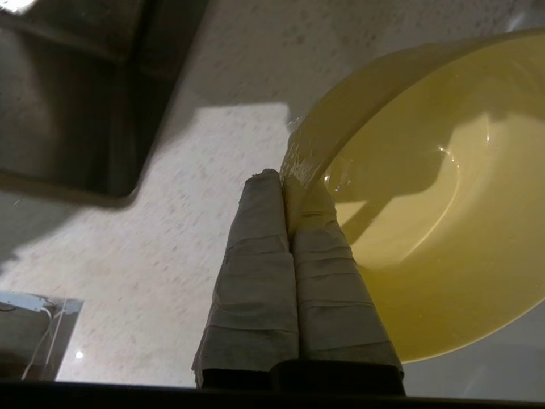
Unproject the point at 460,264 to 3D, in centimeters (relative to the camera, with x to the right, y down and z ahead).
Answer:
(9.3, 3.0, 18.7)

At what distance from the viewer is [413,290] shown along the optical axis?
18.9cm

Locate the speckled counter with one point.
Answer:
[200, 216]

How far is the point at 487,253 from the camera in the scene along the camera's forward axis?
18.2cm

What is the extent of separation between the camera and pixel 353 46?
0.738ft

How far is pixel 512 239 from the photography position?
17.7cm

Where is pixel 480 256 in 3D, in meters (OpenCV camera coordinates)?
(0.101, 0.025, 0.184)

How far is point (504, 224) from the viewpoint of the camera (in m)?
0.18

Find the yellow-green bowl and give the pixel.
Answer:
(478, 187)

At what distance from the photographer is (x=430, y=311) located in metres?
0.18

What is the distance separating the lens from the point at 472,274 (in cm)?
18.4

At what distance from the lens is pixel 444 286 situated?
0.613 ft
